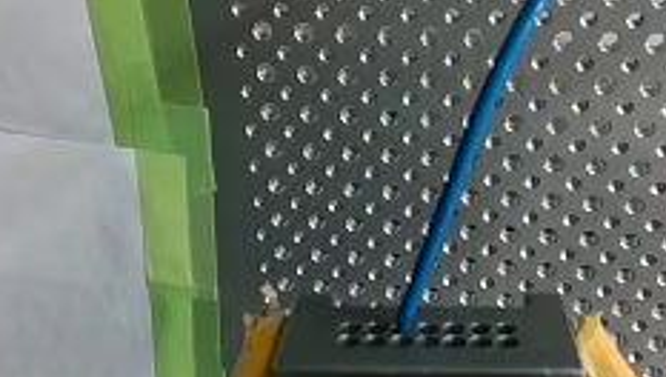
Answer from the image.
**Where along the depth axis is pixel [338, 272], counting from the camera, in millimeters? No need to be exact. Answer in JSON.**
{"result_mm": 463}

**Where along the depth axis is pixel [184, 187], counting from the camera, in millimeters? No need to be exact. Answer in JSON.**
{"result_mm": 458}

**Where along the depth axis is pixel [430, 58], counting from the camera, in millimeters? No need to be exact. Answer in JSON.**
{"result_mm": 398}

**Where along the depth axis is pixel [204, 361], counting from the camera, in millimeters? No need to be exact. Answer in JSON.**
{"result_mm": 508}

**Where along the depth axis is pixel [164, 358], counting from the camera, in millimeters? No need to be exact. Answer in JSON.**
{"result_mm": 513}

